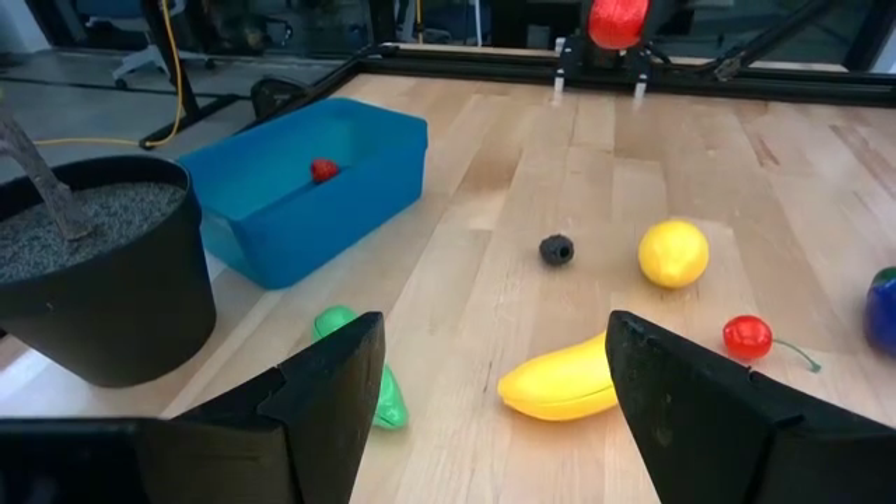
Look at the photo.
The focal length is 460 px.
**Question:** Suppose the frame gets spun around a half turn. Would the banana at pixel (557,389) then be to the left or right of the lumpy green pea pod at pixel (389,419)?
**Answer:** left

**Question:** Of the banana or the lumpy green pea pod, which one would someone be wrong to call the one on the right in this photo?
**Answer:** the lumpy green pea pod

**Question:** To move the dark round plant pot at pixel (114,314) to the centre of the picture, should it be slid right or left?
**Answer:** right

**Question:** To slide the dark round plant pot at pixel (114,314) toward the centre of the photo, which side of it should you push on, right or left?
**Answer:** left

